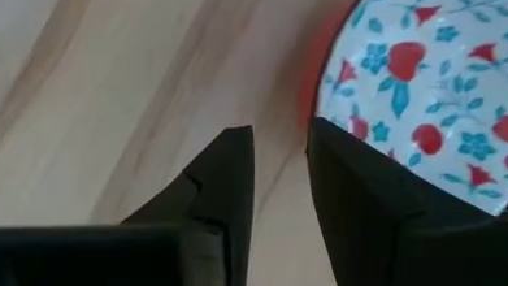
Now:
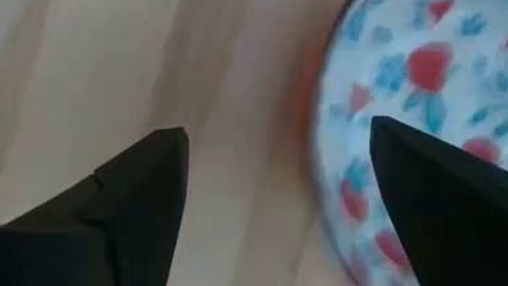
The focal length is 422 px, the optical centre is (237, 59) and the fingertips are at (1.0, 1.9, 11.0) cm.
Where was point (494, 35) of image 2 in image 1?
[460, 45]
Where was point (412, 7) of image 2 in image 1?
[404, 8]
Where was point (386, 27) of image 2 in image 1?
[379, 20]
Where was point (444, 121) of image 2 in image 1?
[406, 107]
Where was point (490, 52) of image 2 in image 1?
[454, 58]
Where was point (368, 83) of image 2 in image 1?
[355, 63]
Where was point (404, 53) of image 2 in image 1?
[388, 45]
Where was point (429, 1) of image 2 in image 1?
[418, 7]
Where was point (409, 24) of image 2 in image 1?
[398, 21]
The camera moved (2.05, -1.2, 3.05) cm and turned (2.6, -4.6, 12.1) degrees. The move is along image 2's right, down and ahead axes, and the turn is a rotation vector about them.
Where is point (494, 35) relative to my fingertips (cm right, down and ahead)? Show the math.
Same point in image 1: (460, 45)
Lens distortion: small
Without the rotation = (460, 45) rotated by (-2.6, 4.6, -12.1) degrees = (498, 12)
Disparity in y = 12 - 35 = -23 px
Pixels from centre = 12 - 59 = -47 px
Depth = (focal length * move down - pixels from centre * move ahead) / disparity = (422 * (-1.2) - (-47) * 3.05) / (-23) = (-506.4 - (-143.35)) / (-23) = -363.05 / (-23) = 15.8 cm
Right of the camera = (x - centre x) * depth / focal length = (494 - 237) * 15.8 / 422 = 9.6 cm
Down from the camera = (y - centre y) * depth / focal length = (35 - 59) * 15.8 / 422 = -0.9 cm
Offset = (right, down, depth) - fingertips = (9.6, -0.9, 15.8) - (1.0, 1.9, 11.0) = (8.6, -2.8, 4.8) cm
Between the fingers? no
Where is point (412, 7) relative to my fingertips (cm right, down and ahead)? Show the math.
Same point in image 1: (404, 8)
Lens distortion: small
Without the rotation = (404, 8) rotated by (-2.6, 4.6, -12.1) degrees = (430, -13)
Disparity in y = -13 - 7 = -20 px
Pixels from centre = -13 - 59 = -72 px
Depth = (focal length * move down - pixels from centre * move ahead) / disparity = (422 * (-1.2) - (-72) * 3.05) / (-20) = (-506.4 - (-219.6)) / (-20) = -286.8 / (-20) = 14.3 cm
Right of the camera = (x - centre x) * depth / focal length = (412 - 237) * 14.3 / 422 = 5.9 cm
Down from the camera = (y - centre y) * depth / focal length = (7 - 59) * 14.3 / 422 = -1.8 cm
Offset = (right, down, depth) - fingertips = (5.9, -1.8, 14.3) - (1.0, 1.9, 11.0) = (4.9, -3.7, 3.3) cm
Between the fingers? no
